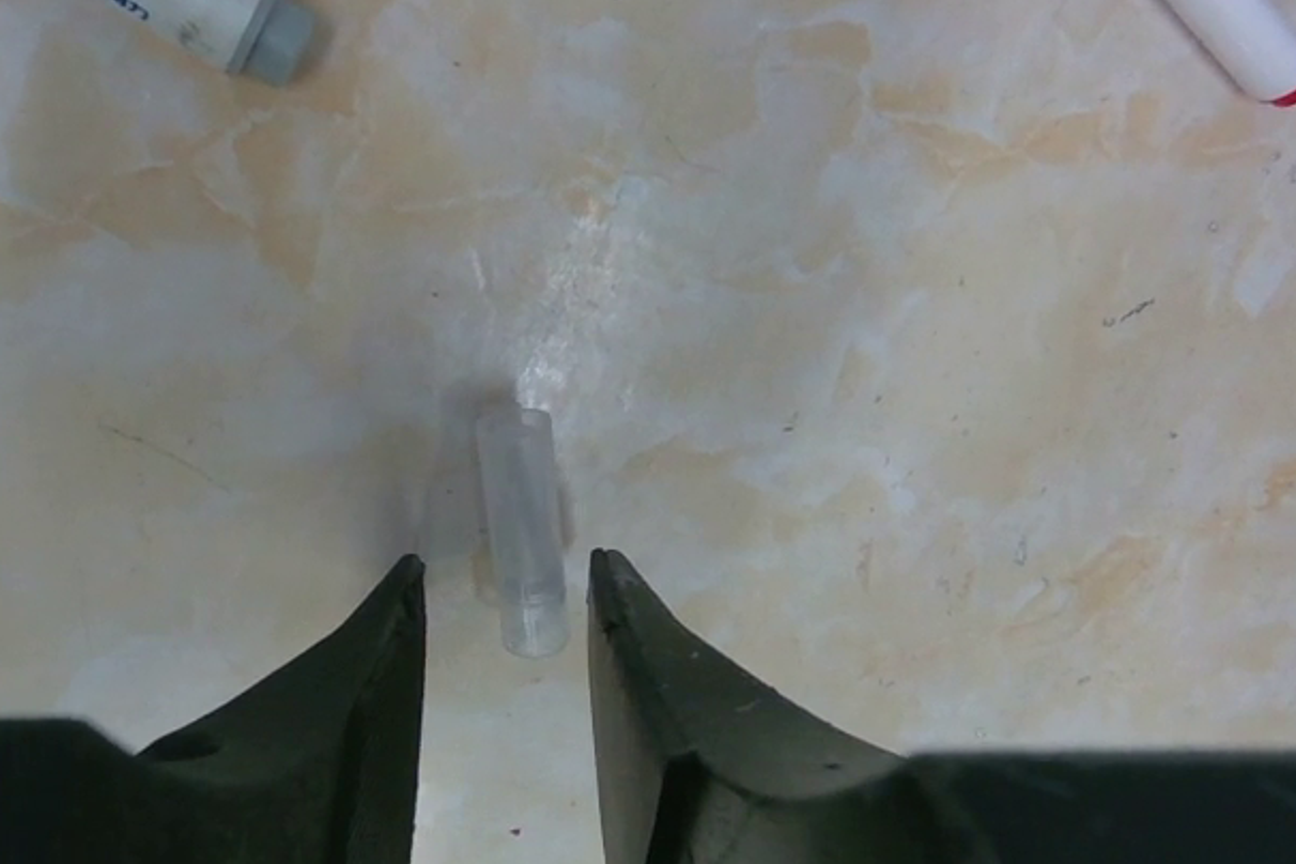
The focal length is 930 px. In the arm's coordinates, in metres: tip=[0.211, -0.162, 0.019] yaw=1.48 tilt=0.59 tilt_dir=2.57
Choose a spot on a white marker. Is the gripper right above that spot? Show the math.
White marker: pixel (1213, 5)
Where the gripper would land: (513, 573)
Offset right in the picture ≈ 0.119 m
Offset up in the picture ≈ 0.087 m
Picture right, in the arm's axes = (cos(yaw), sin(yaw)) = (cos(1.48), sin(1.48)) = (0.091, 0.996)
Picture up, in the arm's axes = (-sin(yaw), cos(yaw)) = (-0.996, 0.091)
Move = offset right · picture right + offset up · picture up = 0.119 · (0.091, 0.996) + 0.087 · (-0.996, 0.091) = (-0.076, 0.126) m
Goal = tip + move = (0.211, -0.162) + (-0.076, 0.126) = (0.135, -0.036) m
Distance to move = √((-0.076)² + 0.126²) = 0.147 m
Lined up (within 0.02 m)? 0.147 ≥ 0.02, so no
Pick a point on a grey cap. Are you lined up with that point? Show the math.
Grey cap: pixel (281, 41)
Where the gripper would land: (513, 573)
Offset right in the picture ≈ -0.031 m
Offset up in the picture ≈ 0.077 m
Picture right, in the arm's axes = (cos(yaw), sin(yaw)) = (cos(1.48), sin(1.48)) = (0.091, 0.996)
Picture up, in the arm's axes = (-sin(yaw), cos(yaw)) = (-0.996, 0.091)
Move = offset right · picture right + offset up · picture up = -0.031 · (0.091, 0.996) + 0.077 · (-0.996, 0.091) = (-0.080, -0.024) m
Goal = tip + move = (0.211, -0.162) + (-0.080, -0.024) = (0.131, -0.186) m
Distance to move = √((-0.080)² + (-0.024)²) = 0.084 m
Lined up (within 0.02 m)? 0.084 ≥ 0.02, so no
